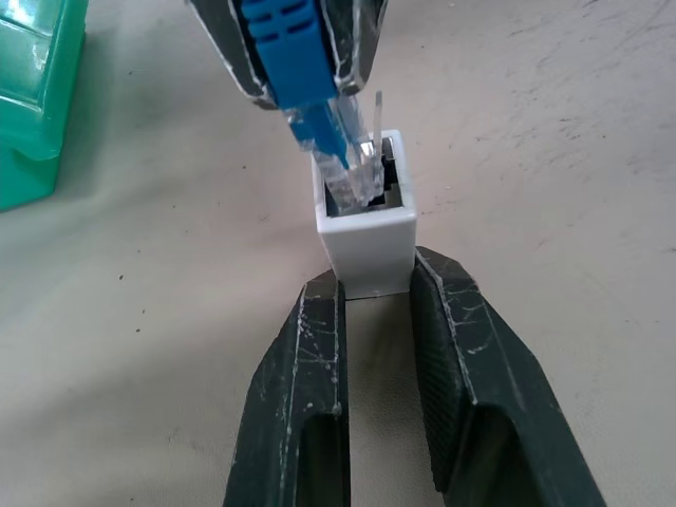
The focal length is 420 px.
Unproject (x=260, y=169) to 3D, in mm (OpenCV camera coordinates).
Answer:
(-22, -24, 120)

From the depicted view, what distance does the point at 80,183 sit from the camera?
0.136 meters

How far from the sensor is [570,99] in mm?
110

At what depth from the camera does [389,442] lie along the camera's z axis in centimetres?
8.3

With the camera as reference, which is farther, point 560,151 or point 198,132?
point 198,132

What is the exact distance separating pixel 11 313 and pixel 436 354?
0.398ft

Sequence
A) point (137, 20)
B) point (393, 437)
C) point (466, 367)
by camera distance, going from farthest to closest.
point (137, 20) → point (393, 437) → point (466, 367)

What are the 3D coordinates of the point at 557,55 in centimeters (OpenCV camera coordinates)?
(6.2, -5.7, 11.7)

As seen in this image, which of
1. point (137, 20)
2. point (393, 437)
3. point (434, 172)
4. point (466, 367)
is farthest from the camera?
point (137, 20)

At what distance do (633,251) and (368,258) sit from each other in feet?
0.192

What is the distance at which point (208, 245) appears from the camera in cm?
11.3

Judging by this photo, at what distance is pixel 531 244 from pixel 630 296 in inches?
0.86

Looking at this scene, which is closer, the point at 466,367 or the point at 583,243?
the point at 466,367

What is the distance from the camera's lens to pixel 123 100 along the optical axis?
15.0 cm

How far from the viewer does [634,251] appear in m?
0.090

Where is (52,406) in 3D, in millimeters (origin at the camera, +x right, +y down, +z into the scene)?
(-72, 38, 103)

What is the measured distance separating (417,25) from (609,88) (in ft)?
0.198

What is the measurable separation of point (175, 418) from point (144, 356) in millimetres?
19

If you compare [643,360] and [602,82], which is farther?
[602,82]

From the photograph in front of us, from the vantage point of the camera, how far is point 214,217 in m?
0.116

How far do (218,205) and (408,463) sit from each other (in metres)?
0.081

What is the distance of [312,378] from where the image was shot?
0.205 feet

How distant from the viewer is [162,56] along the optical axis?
0.157m
